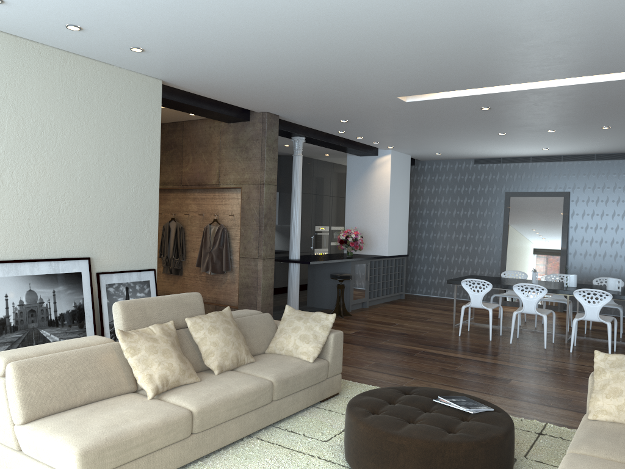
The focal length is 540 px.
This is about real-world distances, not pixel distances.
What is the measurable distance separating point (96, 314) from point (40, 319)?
2.06 ft

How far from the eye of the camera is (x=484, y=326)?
8.48 metres

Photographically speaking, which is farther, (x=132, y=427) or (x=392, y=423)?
(x=392, y=423)

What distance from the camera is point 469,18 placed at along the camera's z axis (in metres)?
3.79

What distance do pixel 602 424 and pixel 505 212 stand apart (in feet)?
26.9

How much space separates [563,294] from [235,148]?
492 centimetres

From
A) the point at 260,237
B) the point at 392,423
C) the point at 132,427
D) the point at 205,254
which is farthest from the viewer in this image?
the point at 205,254

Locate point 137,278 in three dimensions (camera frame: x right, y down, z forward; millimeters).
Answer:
(-1796, 454, 5558)

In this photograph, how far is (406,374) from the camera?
18.3 ft

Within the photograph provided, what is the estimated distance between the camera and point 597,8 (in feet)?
11.7

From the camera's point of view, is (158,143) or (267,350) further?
(158,143)

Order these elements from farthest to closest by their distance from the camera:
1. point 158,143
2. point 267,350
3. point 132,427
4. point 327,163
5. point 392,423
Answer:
point 327,163 > point 158,143 > point 267,350 > point 392,423 > point 132,427

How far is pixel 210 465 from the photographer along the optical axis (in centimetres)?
333

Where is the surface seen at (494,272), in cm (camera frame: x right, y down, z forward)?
(376, 77, 1117)

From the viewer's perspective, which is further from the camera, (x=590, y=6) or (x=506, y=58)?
(x=506, y=58)

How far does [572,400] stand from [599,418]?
179 centimetres

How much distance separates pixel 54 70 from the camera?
4.76 m

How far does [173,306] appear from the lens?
406 cm

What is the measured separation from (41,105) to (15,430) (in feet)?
9.43

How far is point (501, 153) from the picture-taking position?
10.5 metres

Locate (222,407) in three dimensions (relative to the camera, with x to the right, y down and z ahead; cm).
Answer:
(-58, 111, 348)

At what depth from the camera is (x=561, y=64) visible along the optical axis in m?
4.77

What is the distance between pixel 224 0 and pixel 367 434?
2918 millimetres
